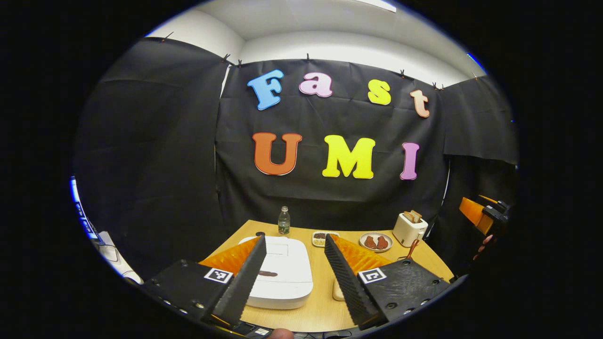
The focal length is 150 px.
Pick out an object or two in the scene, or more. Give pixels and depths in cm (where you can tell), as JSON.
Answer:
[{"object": "toaster", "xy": [410, 227], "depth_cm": 53.1}, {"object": "plate", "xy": [375, 242], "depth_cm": 62.1}, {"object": "table", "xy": [324, 311]}, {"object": "bottle", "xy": [283, 221], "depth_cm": 66.3}, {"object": "rice cooker", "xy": [283, 271]}]

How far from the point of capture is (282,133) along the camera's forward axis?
2.910 feet

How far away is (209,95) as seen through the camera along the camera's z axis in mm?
729

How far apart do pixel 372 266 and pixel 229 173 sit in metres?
0.997

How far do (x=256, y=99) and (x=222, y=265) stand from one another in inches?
40.82

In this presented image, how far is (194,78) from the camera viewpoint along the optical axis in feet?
1.850

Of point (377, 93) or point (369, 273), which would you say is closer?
point (369, 273)

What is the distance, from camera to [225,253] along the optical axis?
96mm

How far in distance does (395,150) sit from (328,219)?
2.197 feet

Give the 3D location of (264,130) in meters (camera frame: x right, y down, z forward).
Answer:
(-0.226, -0.291, 0.889)

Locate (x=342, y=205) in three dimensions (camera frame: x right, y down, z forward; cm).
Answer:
(26.5, 24.9, 90.1)

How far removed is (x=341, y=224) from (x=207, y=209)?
0.899 m

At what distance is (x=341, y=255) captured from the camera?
9.6 centimetres

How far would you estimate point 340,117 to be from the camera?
84.9cm

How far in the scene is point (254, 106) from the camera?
34.39 inches

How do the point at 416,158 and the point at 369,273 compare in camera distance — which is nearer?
the point at 369,273

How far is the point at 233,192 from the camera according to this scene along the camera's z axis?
93.1 centimetres

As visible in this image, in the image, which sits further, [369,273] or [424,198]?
[424,198]
